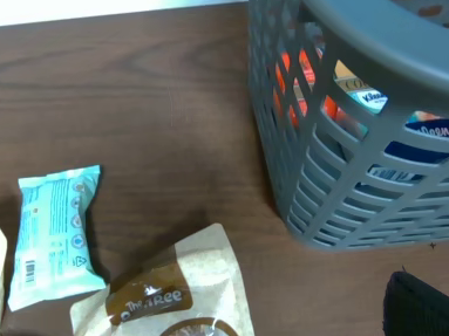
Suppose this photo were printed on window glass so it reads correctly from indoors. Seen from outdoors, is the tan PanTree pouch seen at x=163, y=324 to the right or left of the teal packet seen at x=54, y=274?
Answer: left
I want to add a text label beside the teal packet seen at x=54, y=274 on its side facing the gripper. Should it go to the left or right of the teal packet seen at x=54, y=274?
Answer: right
